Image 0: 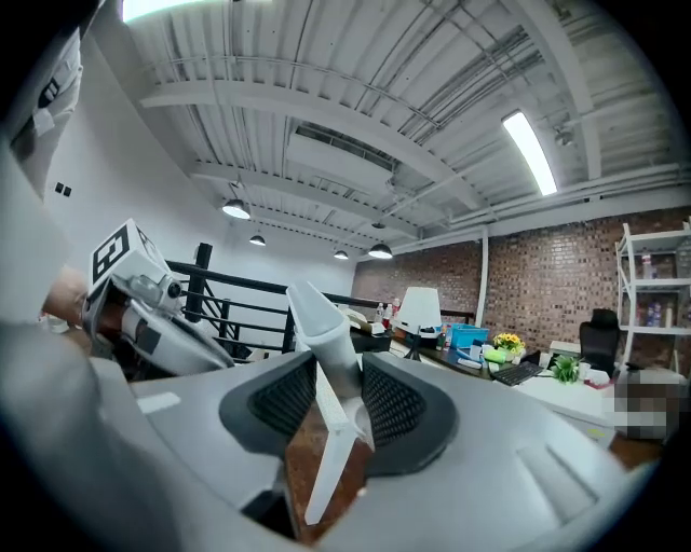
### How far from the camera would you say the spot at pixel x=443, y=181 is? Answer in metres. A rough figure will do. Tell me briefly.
Depth: 1.8 m.

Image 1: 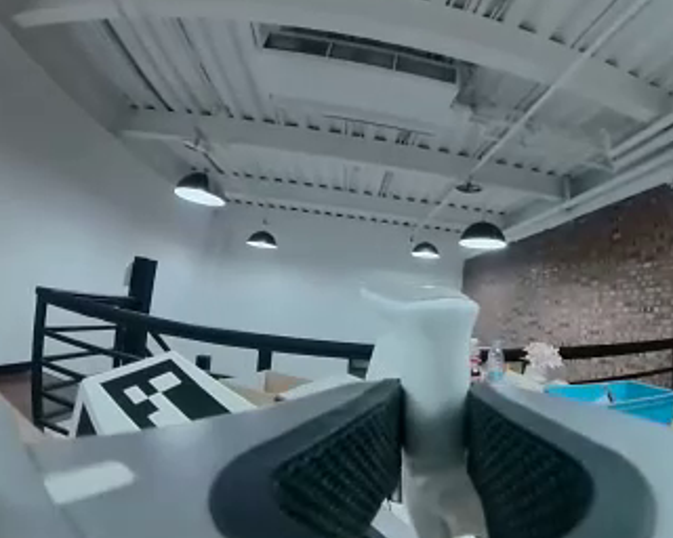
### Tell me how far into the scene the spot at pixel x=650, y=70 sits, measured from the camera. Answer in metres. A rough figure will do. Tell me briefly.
Depth: 1.3 m.

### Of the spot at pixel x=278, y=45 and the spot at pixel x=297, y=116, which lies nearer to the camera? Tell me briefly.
The spot at pixel x=278, y=45 is closest.

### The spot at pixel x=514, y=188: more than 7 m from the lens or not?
no

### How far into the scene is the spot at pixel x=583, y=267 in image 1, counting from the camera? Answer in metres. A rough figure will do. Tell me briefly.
It's roughly 2.9 m from the lens.

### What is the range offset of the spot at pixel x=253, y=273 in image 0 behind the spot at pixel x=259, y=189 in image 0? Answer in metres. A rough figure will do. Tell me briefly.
by 1.4 m

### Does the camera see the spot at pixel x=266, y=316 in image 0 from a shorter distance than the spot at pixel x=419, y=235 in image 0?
no

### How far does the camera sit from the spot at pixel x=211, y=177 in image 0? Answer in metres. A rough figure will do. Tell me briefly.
Somewhere near 2.5 m.

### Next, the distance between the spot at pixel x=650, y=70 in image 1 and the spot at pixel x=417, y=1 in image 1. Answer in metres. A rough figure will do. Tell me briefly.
Roughly 1.9 m.

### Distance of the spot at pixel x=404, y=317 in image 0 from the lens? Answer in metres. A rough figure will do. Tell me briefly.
About 0.7 m.

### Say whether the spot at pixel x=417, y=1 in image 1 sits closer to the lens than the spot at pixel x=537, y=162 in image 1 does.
yes

